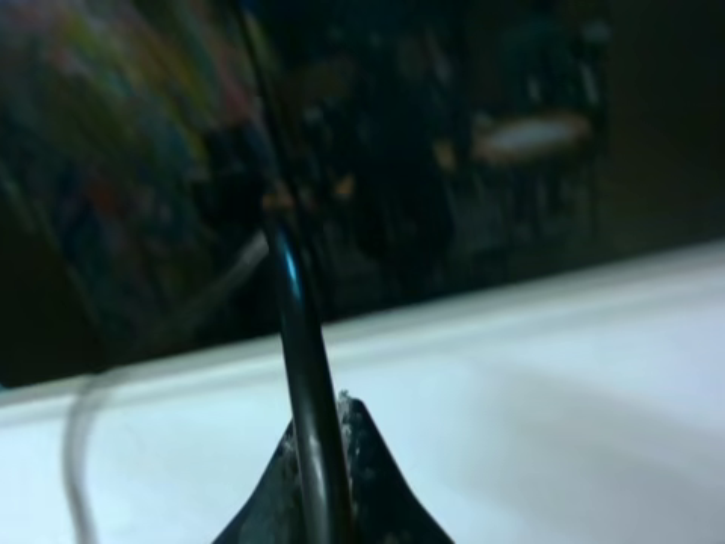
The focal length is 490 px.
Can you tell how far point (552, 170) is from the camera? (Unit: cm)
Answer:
52.7 cm
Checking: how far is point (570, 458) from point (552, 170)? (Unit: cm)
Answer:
33.0 cm
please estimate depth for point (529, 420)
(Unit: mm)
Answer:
569 mm
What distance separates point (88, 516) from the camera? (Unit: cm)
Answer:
66.8 cm
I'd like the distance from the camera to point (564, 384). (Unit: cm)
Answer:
54.8 cm
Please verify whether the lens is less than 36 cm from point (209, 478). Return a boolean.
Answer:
false
